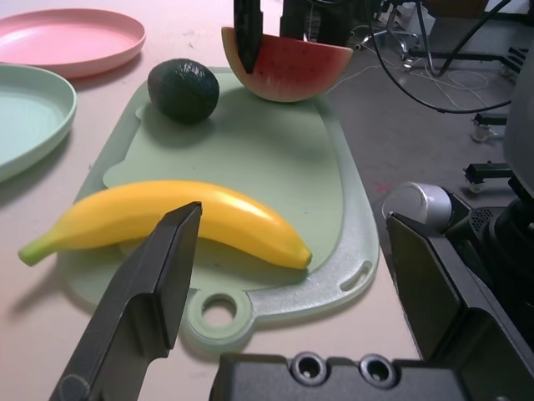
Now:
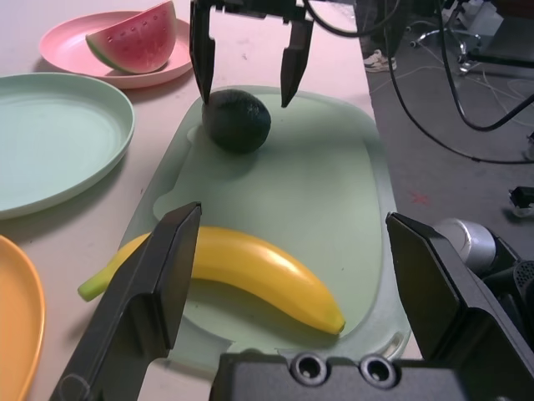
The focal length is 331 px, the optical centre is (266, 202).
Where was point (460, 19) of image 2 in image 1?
[398, 22]
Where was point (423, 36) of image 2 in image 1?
[366, 39]
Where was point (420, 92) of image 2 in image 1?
[370, 89]
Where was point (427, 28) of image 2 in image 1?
[369, 32]
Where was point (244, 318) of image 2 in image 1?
[208, 267]
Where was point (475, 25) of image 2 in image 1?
[411, 26]
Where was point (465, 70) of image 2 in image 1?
[409, 66]
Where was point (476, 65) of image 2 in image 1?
[418, 61]
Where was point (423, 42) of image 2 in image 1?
[367, 44]
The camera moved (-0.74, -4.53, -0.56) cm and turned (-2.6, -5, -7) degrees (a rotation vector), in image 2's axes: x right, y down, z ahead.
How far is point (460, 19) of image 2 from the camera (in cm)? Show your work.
In image 1: (398, 22)
Lens distortion: small
Without the rotation = (398, 22) rotated by (2.6, 5, 7) degrees = (461, 14)
Disparity in y = 14 - 19 = -5 px, too small to triangulate
Depth by eye: about 267.4 cm
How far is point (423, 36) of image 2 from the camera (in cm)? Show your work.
In image 1: (366, 39)
Lens distortion: small
Without the rotation = (366, 39) rotated by (2.6, 5, 7) degrees = (423, 30)
Disparity in y = 30 - 36 = -6 px, too small to triangulate
Depth by eye: about 244.1 cm
